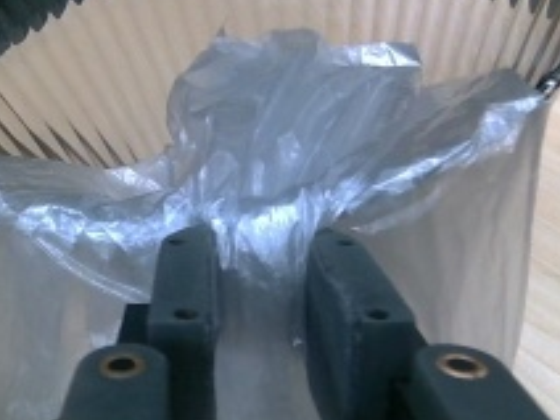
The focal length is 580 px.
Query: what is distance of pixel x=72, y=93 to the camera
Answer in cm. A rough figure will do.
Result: The camera is 24 centimetres from pixel x=72, y=93.
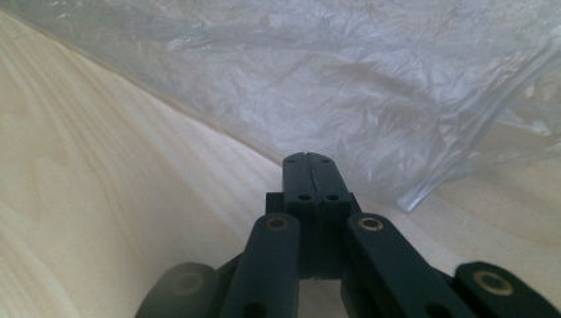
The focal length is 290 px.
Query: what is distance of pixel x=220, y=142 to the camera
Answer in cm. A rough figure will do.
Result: The camera is 13 centimetres from pixel x=220, y=142.
